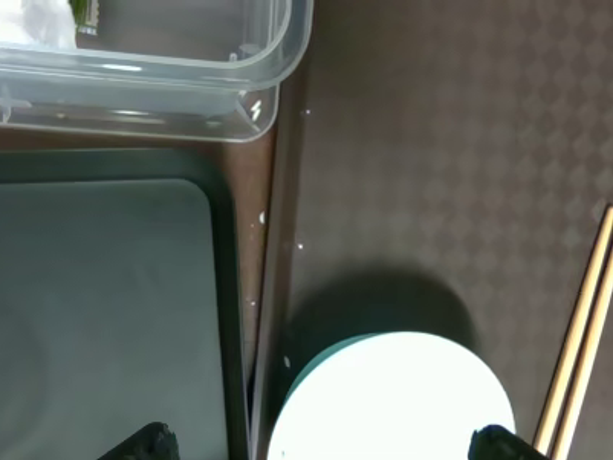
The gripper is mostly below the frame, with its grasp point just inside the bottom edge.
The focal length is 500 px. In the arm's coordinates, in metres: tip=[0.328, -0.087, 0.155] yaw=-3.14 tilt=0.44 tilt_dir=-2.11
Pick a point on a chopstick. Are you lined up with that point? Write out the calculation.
Chopstick: at (589, 346)
Spot straight below the gripper: (246, 315)
Offset right in the image: about 0.204 m
Offset up in the image: about -0.022 m
Image right, in the arm's axes = (cos(yaw), sin(yaw)) = (cos(-3.14), sin(-3.14)) = (-1.000, -0.002)
Image up, in the arm's axes = (-sin(yaw), cos(yaw)) = (0.002, -1.000)
Move = offset right * image right + offset up * image up = 0.204 * (-1.000, -0.002) + (-0.022) * (0.002, -1.000) = (-0.204, 0.022) m
Target = tip + move = (0.328, -0.087) + (-0.204, 0.022) = (0.124, -0.065) m
Length of the move = sqrt((-0.204)^2 + 0.022^2) = 0.205 m
Lined up (within 0.02 m)? 0.205 >= 0.02, so no
